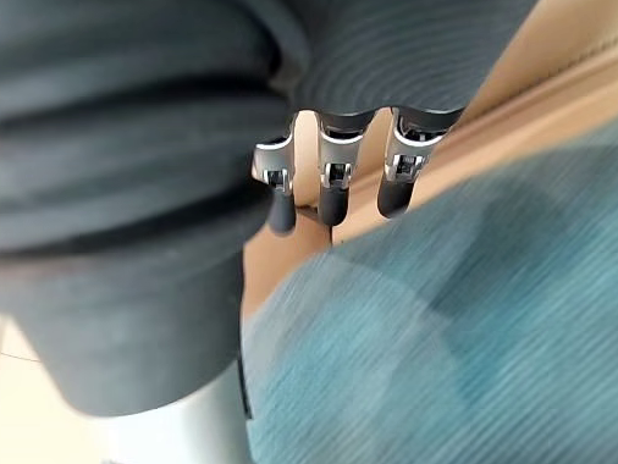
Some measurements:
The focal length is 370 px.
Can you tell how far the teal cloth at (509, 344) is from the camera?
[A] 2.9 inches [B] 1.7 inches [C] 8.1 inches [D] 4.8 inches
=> D
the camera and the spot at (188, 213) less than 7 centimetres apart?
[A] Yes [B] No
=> A
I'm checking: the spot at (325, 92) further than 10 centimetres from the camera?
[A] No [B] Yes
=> A
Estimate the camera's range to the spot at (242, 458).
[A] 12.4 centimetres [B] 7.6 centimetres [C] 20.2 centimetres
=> B
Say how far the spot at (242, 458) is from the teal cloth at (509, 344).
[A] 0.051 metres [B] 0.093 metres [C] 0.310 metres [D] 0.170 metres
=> B
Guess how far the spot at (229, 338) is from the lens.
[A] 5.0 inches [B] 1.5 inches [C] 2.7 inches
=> C
